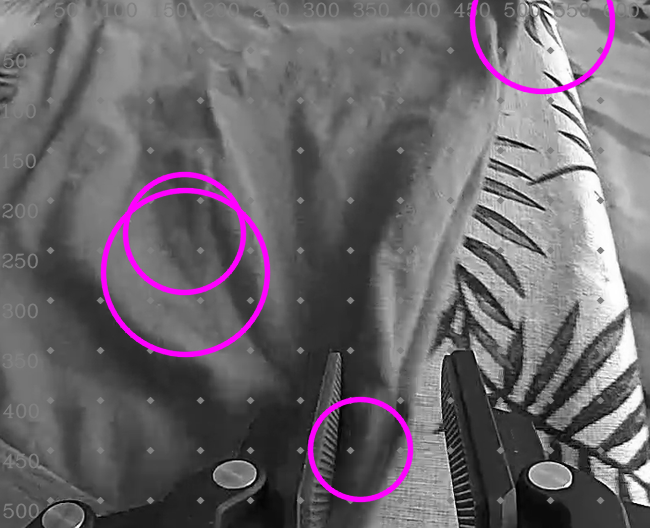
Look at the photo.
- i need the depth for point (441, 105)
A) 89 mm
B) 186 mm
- B
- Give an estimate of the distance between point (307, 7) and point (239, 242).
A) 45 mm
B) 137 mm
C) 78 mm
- B
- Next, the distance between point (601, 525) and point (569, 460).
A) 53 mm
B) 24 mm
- A
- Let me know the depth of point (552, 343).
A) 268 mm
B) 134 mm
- B
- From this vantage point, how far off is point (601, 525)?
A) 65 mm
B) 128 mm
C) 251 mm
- A
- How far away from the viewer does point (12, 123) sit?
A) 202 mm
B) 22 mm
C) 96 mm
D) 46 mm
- A
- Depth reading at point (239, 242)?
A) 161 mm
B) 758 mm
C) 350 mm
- A
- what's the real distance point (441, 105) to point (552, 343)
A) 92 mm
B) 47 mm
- A
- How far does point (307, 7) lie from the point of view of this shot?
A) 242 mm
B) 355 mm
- A
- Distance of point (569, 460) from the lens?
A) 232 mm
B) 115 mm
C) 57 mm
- B
